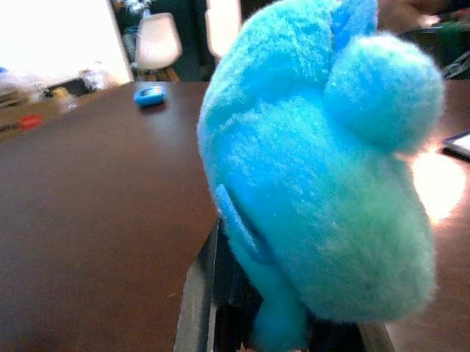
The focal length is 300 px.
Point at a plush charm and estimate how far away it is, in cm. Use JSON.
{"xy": [317, 104], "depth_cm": 6.3}
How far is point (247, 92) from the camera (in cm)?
6.8
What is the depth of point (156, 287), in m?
0.211
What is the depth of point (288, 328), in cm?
6.5
